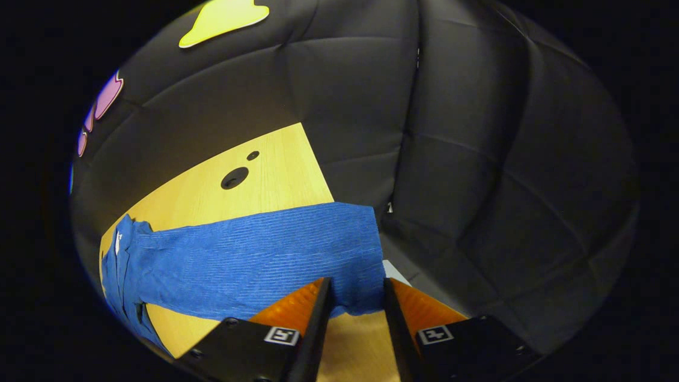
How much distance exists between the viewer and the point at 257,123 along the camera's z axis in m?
0.387

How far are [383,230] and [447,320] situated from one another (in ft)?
2.493

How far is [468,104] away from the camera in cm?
30.2

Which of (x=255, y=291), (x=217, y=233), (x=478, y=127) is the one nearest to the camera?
(x=255, y=291)

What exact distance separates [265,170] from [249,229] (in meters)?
0.133

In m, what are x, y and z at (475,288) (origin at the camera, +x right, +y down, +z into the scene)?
(0.473, 0.387, 0.470)

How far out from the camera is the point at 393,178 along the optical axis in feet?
2.062

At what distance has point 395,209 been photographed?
2.259 ft

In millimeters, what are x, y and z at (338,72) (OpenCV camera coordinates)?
(-8, -286, 341)

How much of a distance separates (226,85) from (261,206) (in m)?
0.295

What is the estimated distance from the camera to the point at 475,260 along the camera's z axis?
1.492 feet

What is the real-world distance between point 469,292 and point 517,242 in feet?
1.141

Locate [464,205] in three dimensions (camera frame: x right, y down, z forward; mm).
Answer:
(336, 40, 444)

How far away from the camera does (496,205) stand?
350 millimetres

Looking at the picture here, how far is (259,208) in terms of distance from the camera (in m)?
0.234

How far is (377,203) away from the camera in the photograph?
713 millimetres

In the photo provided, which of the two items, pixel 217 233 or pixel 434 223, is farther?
pixel 434 223

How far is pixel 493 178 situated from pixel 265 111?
539 mm

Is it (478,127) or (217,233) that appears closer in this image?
(217,233)

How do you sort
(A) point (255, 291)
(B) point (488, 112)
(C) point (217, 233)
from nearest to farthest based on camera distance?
(A) point (255, 291), (C) point (217, 233), (B) point (488, 112)

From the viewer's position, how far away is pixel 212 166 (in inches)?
13.86

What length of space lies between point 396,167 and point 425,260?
437 millimetres
